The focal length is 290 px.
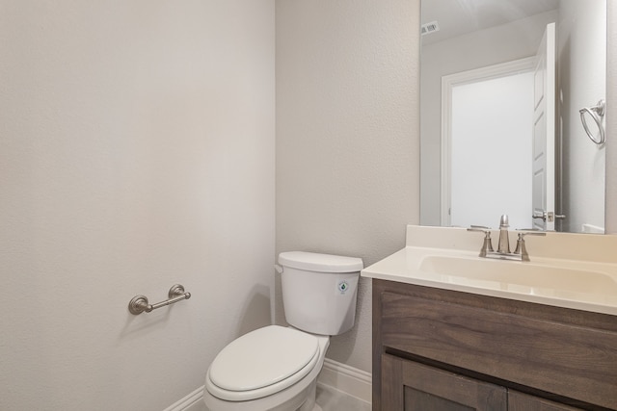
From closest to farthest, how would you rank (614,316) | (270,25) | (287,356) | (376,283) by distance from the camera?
(614,316)
(376,283)
(287,356)
(270,25)

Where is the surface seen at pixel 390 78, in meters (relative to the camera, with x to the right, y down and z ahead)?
(0.40, -0.61, 1.40)

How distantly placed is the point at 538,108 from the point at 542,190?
32 centimetres

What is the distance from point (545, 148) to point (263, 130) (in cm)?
134

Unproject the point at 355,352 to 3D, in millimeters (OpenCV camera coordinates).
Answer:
(247, 778, 1530)

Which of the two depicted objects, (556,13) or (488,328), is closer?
(488,328)

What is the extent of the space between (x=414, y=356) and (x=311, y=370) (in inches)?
16.1

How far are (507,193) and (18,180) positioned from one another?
1.72m

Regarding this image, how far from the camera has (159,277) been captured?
1208 mm

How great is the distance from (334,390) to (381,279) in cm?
102

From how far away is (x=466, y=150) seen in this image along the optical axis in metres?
1.30

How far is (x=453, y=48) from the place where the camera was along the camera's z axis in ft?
4.30

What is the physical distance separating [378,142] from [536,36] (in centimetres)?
72

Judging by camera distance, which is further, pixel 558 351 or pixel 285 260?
pixel 285 260

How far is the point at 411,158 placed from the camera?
4.47ft

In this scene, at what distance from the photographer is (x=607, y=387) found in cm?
63

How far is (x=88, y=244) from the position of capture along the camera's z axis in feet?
3.29

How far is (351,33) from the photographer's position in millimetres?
1500

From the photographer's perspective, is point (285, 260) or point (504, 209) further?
point (285, 260)

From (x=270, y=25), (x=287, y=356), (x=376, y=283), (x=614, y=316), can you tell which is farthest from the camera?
(x=270, y=25)

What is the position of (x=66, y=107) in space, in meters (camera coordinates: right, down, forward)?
(-0.79, -0.32, 0.94)

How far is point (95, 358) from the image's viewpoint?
1019 millimetres

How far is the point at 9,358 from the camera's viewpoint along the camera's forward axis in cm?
84
